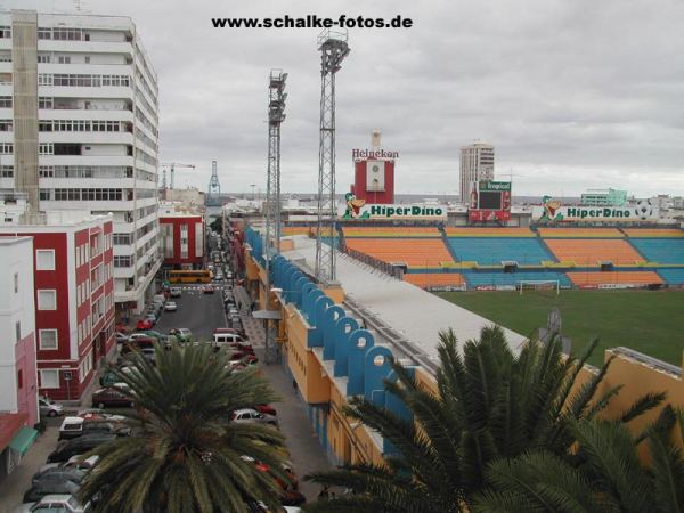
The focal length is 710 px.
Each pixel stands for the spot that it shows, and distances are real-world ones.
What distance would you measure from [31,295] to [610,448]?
78.7ft

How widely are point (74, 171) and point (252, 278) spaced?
18799 mm

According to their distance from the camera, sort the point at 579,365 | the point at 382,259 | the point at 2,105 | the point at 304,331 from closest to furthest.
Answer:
1. the point at 579,365
2. the point at 304,331
3. the point at 2,105
4. the point at 382,259

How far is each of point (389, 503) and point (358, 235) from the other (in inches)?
2637

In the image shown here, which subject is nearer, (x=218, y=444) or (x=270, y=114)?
(x=218, y=444)

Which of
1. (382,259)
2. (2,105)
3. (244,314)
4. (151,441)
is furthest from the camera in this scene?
(382,259)

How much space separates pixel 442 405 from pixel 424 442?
0.61 meters

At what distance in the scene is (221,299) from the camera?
64.4 meters

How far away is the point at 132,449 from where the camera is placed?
13.4m

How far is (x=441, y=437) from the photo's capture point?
1002 centimetres

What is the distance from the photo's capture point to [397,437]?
34.7 feet

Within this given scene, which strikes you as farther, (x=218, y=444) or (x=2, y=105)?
(x=2, y=105)

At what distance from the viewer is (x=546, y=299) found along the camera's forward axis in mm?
60031

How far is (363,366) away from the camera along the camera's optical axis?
17578mm

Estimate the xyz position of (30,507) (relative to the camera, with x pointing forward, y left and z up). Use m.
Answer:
(19.17, 8.37, -6.75)

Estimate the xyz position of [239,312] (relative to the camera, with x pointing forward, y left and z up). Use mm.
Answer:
(56594, 8087, -4473)

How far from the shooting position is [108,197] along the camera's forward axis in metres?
47.2

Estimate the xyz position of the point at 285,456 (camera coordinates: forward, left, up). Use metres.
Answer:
(14.73, 1.16, -4.13)

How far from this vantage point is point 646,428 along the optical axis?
9070 millimetres

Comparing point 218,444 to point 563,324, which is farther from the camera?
point 563,324

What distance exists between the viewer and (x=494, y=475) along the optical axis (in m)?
7.28

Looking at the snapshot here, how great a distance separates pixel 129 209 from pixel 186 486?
123 ft

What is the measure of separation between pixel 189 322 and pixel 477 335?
111 ft
